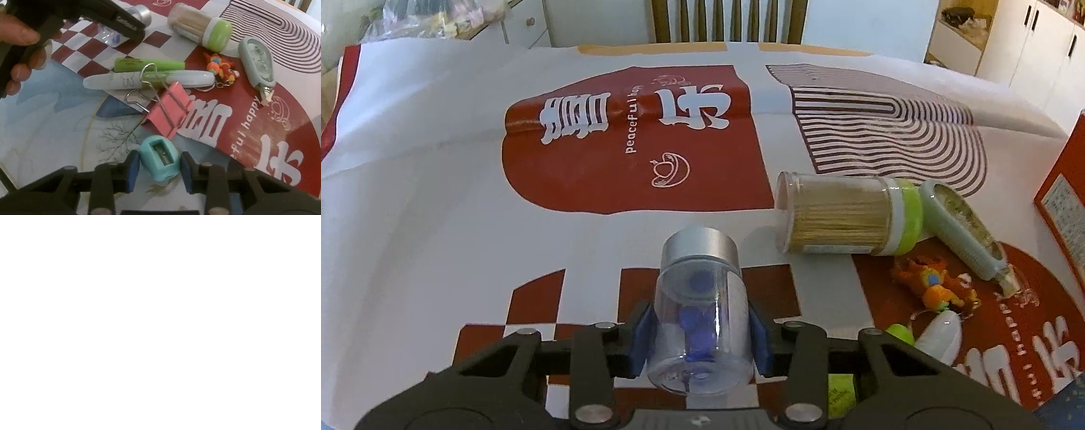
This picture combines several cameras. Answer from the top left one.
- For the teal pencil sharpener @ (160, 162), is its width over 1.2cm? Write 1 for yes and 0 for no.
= 1
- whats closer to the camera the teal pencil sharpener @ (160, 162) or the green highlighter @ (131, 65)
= teal pencil sharpener
